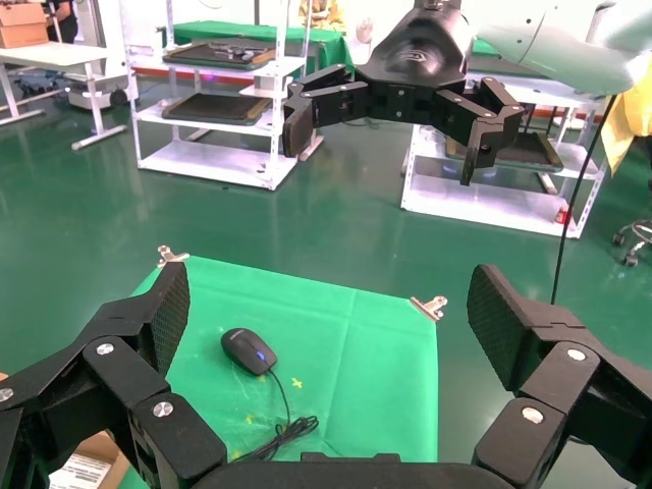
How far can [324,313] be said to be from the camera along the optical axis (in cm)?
91.5

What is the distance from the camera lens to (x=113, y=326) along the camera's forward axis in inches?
4.46

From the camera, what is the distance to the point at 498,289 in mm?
138

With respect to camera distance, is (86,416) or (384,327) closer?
(86,416)

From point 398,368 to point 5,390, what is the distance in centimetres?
76.2

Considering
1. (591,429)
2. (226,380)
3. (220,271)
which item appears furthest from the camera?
(220,271)

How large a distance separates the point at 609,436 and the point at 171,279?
0.123 m

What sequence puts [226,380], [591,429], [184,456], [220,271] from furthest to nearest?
[220,271]
[226,380]
[591,429]
[184,456]

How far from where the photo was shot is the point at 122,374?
93 millimetres

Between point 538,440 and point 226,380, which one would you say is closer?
point 538,440

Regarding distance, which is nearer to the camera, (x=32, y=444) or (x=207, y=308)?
(x=32, y=444)

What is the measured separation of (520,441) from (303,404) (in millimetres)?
679

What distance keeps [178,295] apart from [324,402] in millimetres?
630

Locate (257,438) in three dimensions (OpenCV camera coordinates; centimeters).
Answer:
(-10.4, 29.1, 65.5)

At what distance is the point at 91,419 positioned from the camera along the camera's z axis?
10.0cm

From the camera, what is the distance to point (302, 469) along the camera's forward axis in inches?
2.78

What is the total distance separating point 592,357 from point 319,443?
0.624 meters

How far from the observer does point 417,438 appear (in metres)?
0.684

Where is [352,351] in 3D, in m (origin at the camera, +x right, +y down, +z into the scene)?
(0.049, 0.200, 0.826)

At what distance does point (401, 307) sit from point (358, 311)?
9.7 cm

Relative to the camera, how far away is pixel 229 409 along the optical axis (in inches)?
27.37

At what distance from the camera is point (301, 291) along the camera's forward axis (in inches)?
38.25

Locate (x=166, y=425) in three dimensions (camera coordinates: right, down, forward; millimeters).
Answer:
(-30, 34, 80)
